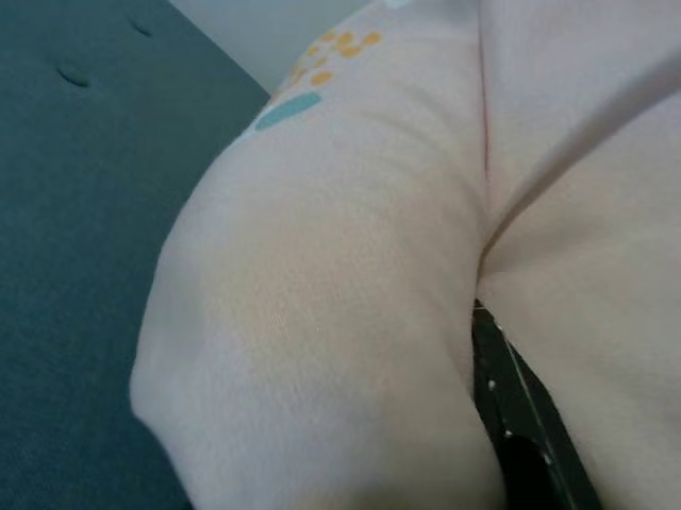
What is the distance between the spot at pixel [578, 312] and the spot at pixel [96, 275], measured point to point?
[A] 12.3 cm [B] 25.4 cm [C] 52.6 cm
B
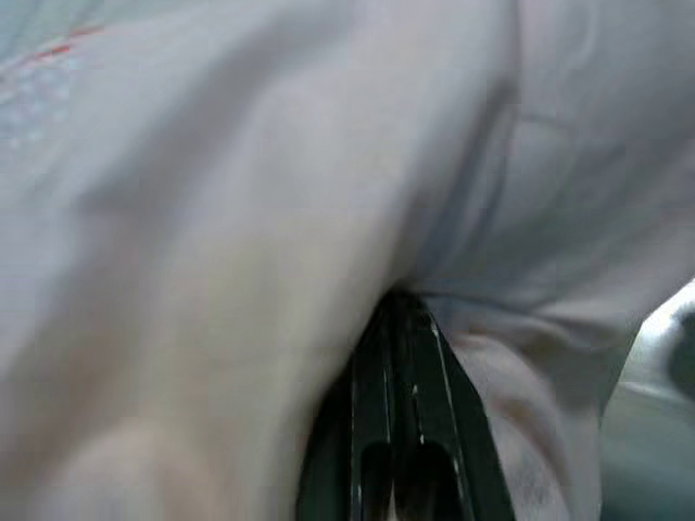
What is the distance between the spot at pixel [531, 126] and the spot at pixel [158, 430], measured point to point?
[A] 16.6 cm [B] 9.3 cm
B
